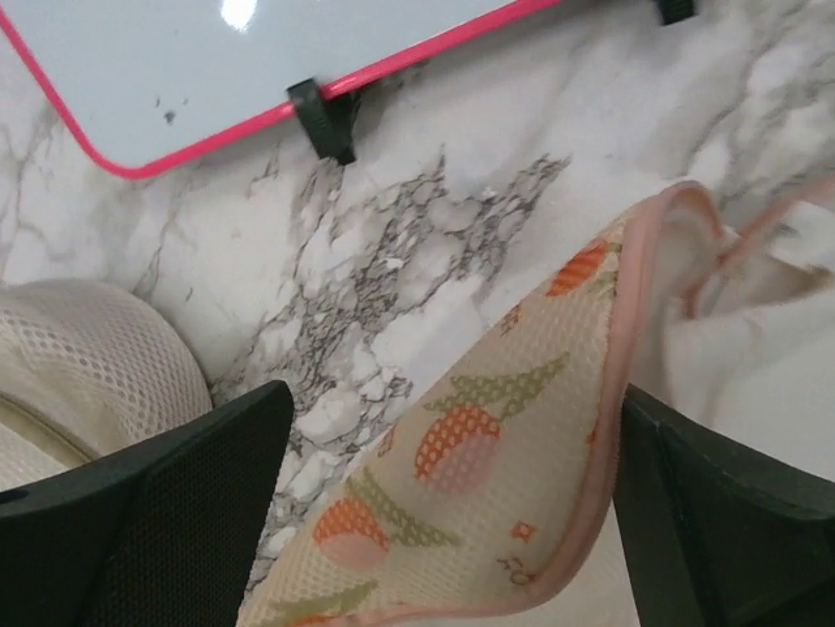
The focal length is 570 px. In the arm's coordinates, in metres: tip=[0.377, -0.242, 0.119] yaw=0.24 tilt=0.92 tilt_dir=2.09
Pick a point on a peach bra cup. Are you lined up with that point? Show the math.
Peach bra cup: pixel (487, 443)
Where the gripper would land, going straight down: (530, 363)
Error right in the picture ≈ 0.017 m (measured parallel to the ground, though from here the point appears left of the landing spot)
Error up in the picture ≈ -0.010 m
Picture right, in the arm's axes = (cos(yaw), sin(yaw)) = (cos(0.24), sin(0.24)) = (0.971, 0.238)
Picture up, in the arm's axes = (-sin(yaw), cos(yaw)) = (-0.238, 0.971)
Move = error right × picture right + error up × picture up = 0.017 × (0.971, 0.238) + (-0.010) × (-0.238, 0.971) = (0.019, -0.006) m
Target = tip + move = (0.377, -0.242) + (0.019, -0.006) = (0.396, -0.248) m
Length of the move = √(0.019² + (-0.006)²) = 0.01992 m
Lined up (within 0.02 m)? 0.01992 < 0.02, so yes
